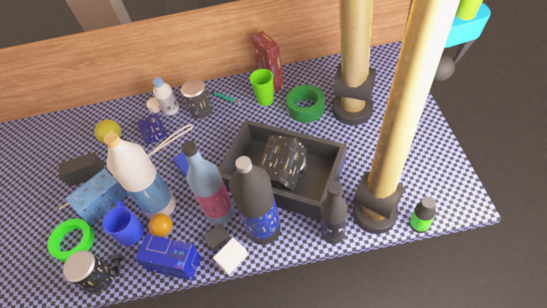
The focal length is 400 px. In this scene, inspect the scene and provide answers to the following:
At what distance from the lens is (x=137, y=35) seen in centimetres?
119.1

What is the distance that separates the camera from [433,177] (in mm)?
1062

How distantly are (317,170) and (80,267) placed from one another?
0.63m

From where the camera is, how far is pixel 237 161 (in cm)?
78.1

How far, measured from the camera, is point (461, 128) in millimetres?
1921

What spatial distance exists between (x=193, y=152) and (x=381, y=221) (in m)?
0.48

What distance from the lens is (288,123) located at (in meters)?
1.22

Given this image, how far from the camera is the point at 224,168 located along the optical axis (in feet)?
3.51

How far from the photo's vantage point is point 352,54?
952 mm

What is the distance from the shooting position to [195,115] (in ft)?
4.12

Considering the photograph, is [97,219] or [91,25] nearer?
[97,219]

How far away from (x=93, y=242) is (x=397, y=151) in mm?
813

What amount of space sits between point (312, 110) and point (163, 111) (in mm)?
485

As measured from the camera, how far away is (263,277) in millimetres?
1613

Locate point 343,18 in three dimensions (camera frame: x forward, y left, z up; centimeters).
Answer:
(85.7, -15.0, 29.1)

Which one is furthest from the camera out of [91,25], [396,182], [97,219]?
[91,25]

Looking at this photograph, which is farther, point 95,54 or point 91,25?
point 91,25

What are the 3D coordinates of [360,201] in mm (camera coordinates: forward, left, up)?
(923, -201, -111)

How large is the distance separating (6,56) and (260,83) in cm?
75.1

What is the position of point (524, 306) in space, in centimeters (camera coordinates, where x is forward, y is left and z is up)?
(144.7, -91.0, -55.3)

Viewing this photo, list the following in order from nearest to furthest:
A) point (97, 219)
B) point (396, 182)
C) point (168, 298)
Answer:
1. point (396, 182)
2. point (97, 219)
3. point (168, 298)

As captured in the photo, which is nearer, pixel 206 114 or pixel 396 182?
pixel 396 182

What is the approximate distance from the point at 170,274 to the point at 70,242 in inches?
12.50
